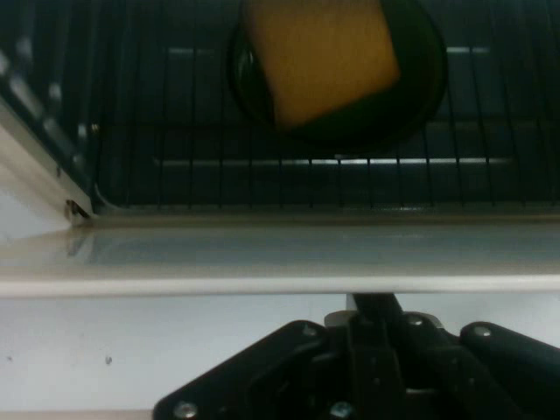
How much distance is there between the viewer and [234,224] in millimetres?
396

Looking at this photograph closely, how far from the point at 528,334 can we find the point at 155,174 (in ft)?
1.052

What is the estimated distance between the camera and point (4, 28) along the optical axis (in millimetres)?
259

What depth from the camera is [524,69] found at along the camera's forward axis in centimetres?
45.0

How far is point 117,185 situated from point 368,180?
0.636ft

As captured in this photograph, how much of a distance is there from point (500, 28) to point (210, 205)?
29.3 centimetres

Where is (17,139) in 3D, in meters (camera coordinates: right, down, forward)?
(-0.131, -0.035, 0.267)

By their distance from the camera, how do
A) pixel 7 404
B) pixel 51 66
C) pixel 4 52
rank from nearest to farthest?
1. pixel 4 52
2. pixel 51 66
3. pixel 7 404

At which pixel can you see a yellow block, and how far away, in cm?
(319, 57), 37.1 cm

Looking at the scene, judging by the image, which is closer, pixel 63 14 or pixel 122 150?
pixel 63 14

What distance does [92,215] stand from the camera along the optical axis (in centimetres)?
39.3

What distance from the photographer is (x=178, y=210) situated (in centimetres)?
40.6

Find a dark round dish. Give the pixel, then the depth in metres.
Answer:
[420,87], 0.380 metres

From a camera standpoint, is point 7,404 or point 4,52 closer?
point 4,52

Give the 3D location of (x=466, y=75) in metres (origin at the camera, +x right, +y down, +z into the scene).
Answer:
(0.157, -0.113, 0.449)

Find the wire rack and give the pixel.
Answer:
(263, 175)

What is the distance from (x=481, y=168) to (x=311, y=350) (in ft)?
1.118

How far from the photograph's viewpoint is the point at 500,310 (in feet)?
1.401

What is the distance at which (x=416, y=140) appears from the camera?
0.431 metres

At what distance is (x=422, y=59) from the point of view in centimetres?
37.9
